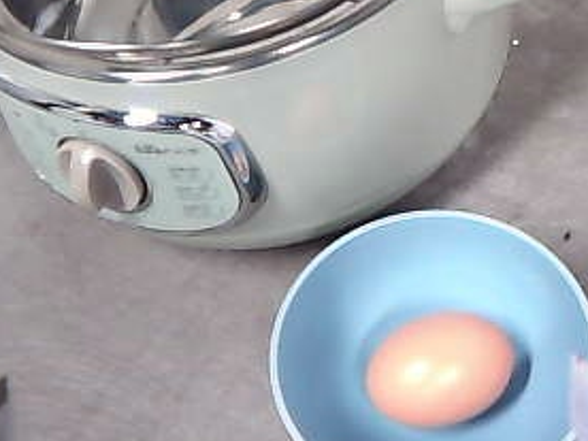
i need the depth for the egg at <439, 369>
Seen from the camera, the egg at <439, 369> lies at a depth of 0.365 m.
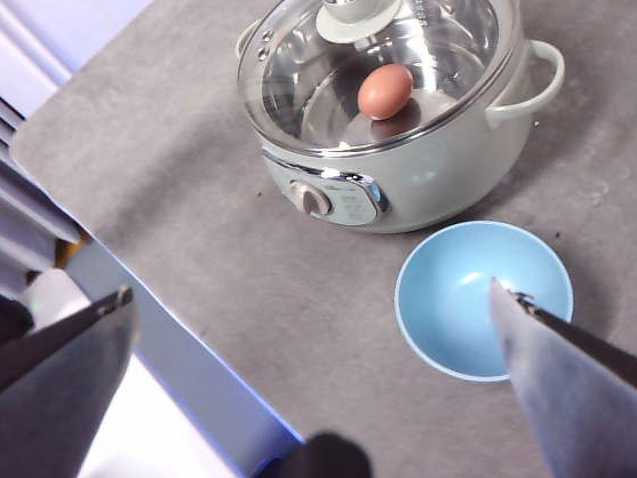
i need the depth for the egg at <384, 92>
Seen from the camera, the egg at <384, 92> lies at a depth of 0.465 m.
